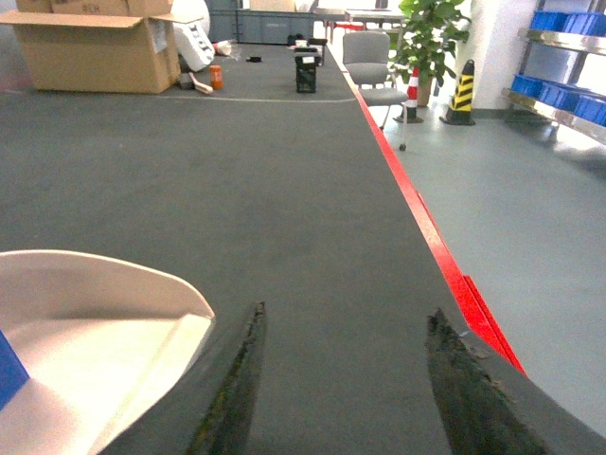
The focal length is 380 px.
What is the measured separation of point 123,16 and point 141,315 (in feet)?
4.452

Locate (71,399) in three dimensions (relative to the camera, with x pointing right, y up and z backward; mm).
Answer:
(-146, -102, -227)

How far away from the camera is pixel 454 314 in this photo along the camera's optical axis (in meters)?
0.472

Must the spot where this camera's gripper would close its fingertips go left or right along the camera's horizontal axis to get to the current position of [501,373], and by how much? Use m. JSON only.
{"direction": "right", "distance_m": 0.028}

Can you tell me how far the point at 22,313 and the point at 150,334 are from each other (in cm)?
8.4

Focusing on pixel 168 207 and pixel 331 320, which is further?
pixel 168 207

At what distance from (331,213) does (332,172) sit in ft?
0.622

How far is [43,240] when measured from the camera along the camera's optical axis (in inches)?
22.68

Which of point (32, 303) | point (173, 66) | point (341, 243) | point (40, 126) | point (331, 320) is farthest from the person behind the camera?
point (173, 66)

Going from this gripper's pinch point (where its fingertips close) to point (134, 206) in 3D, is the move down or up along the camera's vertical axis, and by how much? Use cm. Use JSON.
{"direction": "up", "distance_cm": 7.0}

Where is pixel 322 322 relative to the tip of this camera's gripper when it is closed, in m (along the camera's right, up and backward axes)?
(0.003, -0.084, -0.347)

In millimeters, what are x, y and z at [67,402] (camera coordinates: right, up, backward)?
(-147, -102, -225)

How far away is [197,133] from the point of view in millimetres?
1031

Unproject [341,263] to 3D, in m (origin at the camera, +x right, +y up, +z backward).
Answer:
(0.043, -0.045, -0.556)

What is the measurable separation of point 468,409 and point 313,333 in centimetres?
36.6

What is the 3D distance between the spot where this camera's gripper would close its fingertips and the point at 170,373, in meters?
0.185

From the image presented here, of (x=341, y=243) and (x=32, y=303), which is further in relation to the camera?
(x=341, y=243)

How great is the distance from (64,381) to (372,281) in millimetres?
375

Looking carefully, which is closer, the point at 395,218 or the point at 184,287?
the point at 184,287

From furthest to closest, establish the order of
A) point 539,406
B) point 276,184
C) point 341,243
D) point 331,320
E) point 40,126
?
point 40,126 > point 276,184 > point 341,243 > point 331,320 > point 539,406

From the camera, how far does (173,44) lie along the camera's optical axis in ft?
4.934

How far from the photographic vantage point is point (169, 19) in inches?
50.16

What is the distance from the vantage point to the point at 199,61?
5.786ft

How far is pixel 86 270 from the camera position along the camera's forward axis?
25.9 centimetres

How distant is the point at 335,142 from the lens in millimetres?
998

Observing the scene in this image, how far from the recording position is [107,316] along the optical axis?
0.273 meters

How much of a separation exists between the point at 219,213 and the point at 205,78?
48.34 inches
